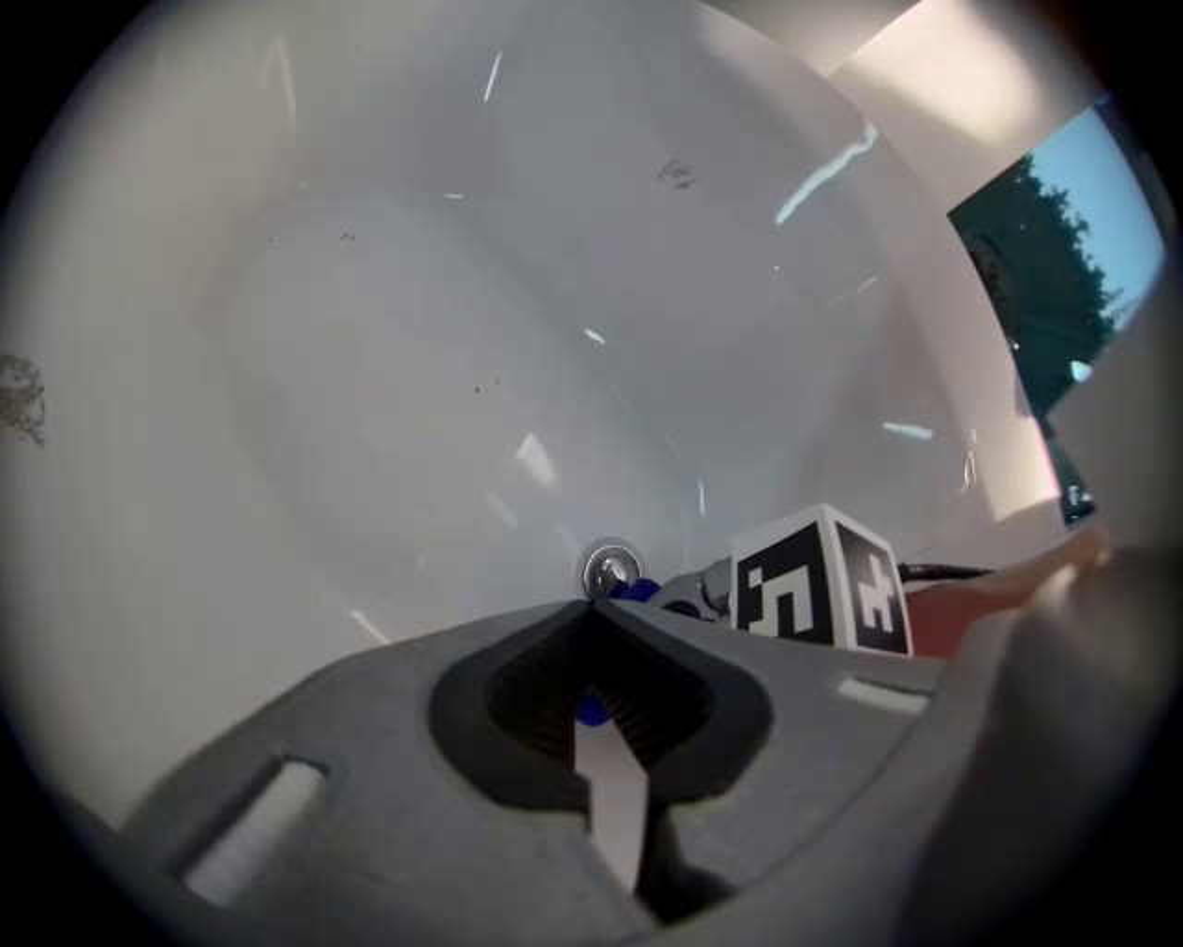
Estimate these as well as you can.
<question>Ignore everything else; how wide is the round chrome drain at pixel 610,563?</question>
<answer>approx. 7 cm</answer>
